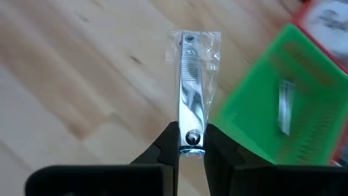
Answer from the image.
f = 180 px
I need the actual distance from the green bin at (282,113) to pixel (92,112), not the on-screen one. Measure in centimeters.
A straight line from the green bin at (282,113) to pixel (92,112) would be 23.6 centimeters long.
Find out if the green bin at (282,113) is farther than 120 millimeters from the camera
yes
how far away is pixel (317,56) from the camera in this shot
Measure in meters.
The distance from the camera to pixel (317,56) is 0.209 meters.
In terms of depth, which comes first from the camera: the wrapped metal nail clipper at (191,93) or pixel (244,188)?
When the wrapped metal nail clipper at (191,93) and pixel (244,188) are compared by distance to the camera, the closer is pixel (244,188).
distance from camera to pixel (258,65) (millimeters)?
Pixel (258,65) appears at a camera distance of 185 millimeters.
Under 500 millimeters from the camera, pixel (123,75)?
yes
